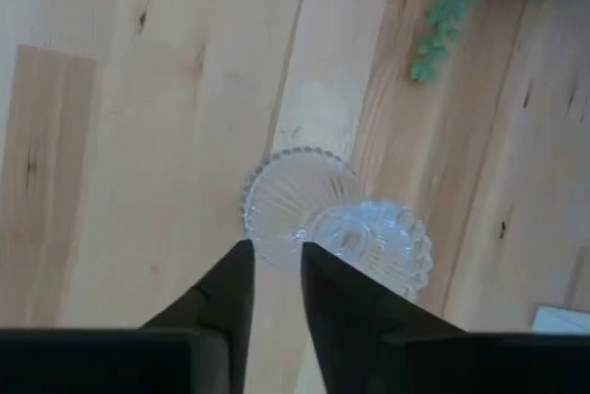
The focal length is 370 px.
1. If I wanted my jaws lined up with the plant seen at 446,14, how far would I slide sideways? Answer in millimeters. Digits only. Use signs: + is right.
94
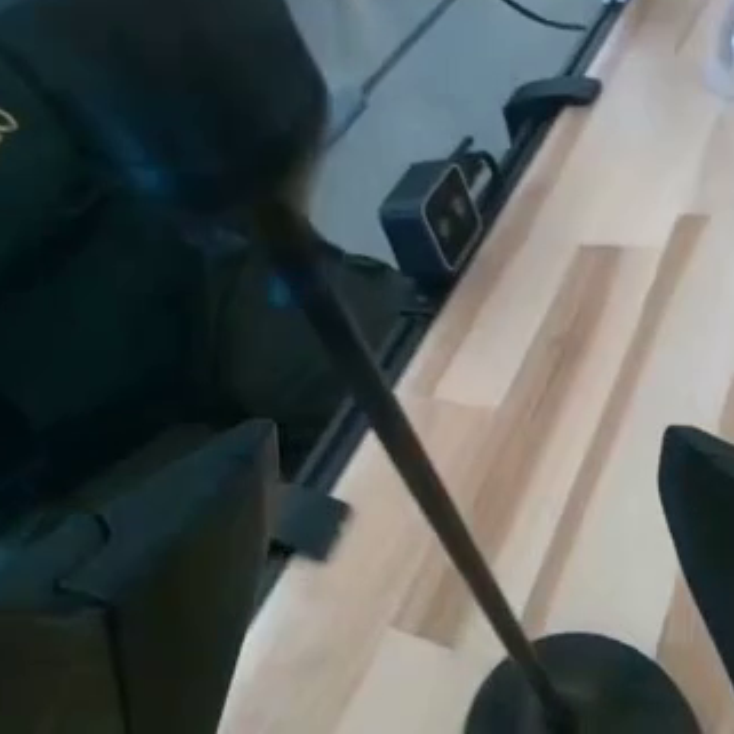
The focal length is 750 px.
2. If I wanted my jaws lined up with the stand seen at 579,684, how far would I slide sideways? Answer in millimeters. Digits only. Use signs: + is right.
41
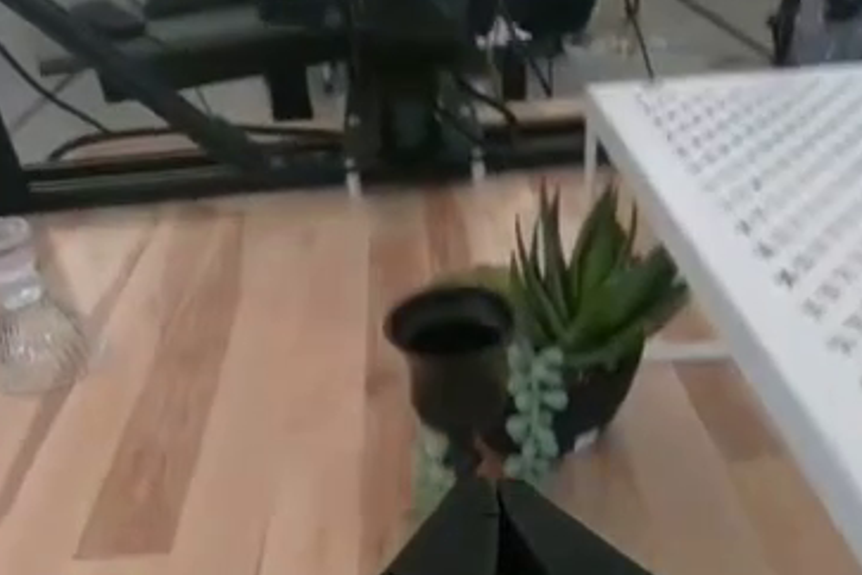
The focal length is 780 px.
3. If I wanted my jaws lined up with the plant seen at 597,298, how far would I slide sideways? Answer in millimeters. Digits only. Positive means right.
61
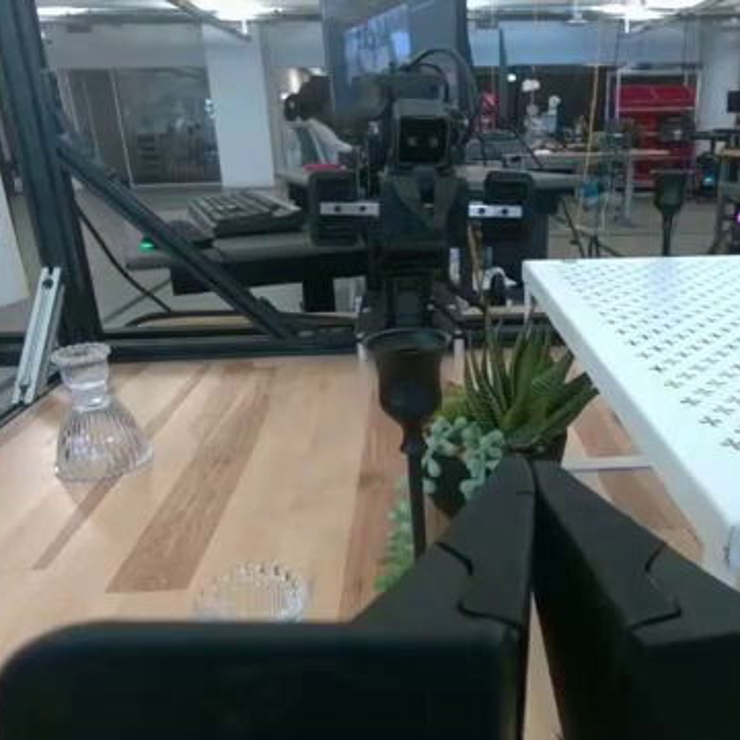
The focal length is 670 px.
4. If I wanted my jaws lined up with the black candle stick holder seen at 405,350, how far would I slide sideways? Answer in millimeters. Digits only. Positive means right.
-33
